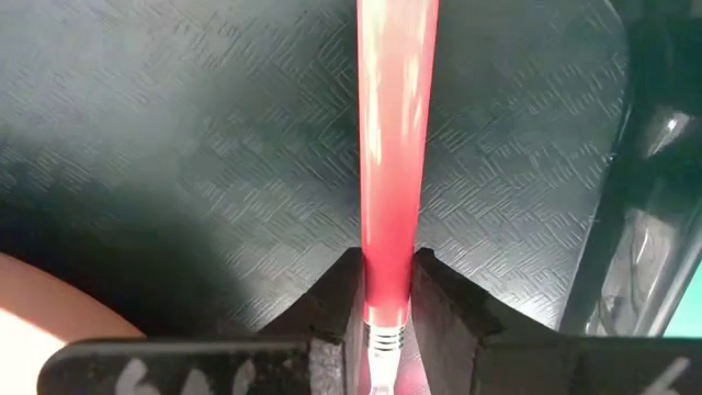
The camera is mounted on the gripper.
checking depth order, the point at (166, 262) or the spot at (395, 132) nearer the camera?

spot at (395, 132)

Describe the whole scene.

A black gripper is closed around a long, glossy pinkish-red handle with a ringed, pale silvery section near the bottom. Behind it is a dark textured surface. A rounded peach-orange object shows at the lower left, and something dark and shiny is at the right edge.

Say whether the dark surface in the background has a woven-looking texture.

Yes, it has a woven-looking pattern.

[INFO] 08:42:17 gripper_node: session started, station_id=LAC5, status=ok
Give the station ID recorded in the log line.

LAC5

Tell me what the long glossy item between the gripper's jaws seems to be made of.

Its glossy main part looks like plastic.

